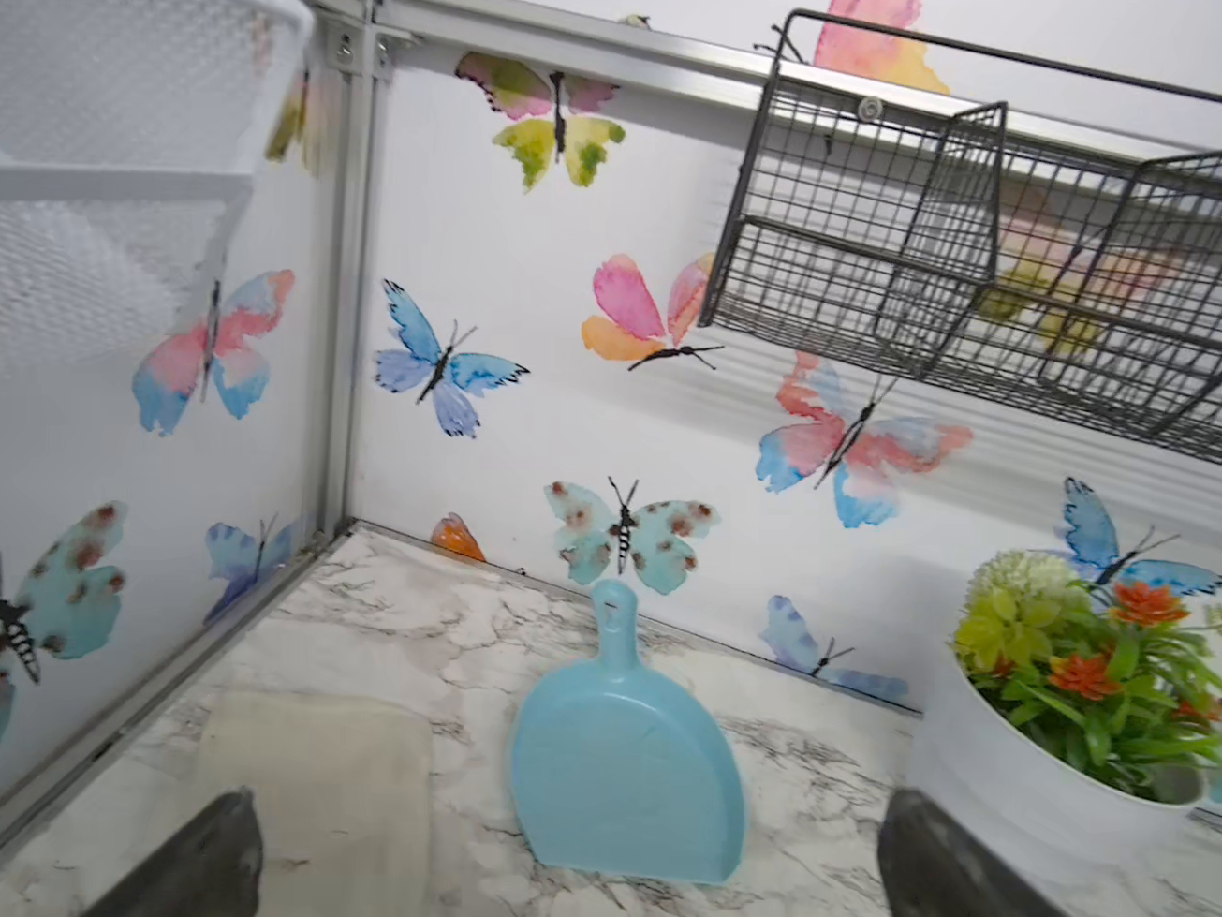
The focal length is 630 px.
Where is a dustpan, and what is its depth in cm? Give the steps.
Position in the image: (623, 791)
Edge pixels: (517, 717), (727, 739)
Size in pixels = sqrt((727 - 517)^2 + (739 - 717)^2) = 211 px
Real size: about 13.6 cm
Distance from the camera = focal length * real size / size in pixels = 630 * 13.6 / 211 = 40.6 cm
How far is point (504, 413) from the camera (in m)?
0.544
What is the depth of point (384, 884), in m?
0.302
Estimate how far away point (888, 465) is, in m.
0.485
